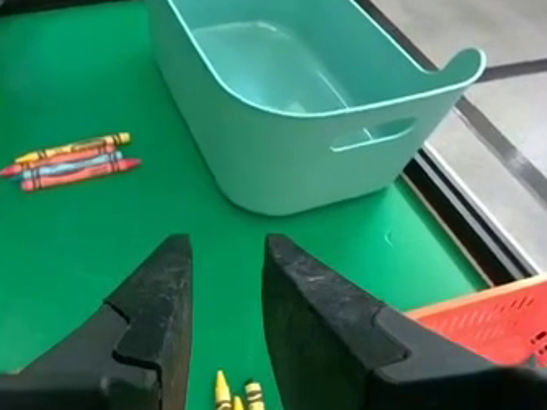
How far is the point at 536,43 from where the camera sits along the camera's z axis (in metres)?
2.356

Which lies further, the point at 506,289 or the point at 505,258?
the point at 505,258

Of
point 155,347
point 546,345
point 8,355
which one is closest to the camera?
point 155,347

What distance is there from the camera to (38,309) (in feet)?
1.057

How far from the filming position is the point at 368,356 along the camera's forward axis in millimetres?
67

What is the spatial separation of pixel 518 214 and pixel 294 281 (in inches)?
68.50

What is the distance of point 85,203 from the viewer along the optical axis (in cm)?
38.0

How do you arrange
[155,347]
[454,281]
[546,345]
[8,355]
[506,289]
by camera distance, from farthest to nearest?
[454,281] → [546,345] → [506,289] → [8,355] → [155,347]

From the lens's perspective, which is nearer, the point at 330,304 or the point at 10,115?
the point at 330,304

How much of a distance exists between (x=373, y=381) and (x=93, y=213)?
1.126ft

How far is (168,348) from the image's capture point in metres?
0.065

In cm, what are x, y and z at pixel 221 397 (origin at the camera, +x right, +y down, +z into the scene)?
(-3.1, 10.8, 30.6)

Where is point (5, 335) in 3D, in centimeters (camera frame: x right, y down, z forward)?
(-16.3, 8.0, 30.7)

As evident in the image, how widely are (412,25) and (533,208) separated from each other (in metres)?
0.984

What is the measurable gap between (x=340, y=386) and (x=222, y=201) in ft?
1.102

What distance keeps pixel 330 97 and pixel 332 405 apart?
17.49 inches

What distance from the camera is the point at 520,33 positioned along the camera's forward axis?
2.400 metres

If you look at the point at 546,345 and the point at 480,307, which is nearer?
the point at 480,307

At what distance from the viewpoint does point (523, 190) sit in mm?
1756

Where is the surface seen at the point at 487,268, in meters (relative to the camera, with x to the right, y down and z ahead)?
(0.147, 0.044, 0.406)

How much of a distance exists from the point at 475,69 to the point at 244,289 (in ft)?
0.666

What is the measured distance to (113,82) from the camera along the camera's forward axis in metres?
0.472

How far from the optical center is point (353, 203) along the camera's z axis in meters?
0.427
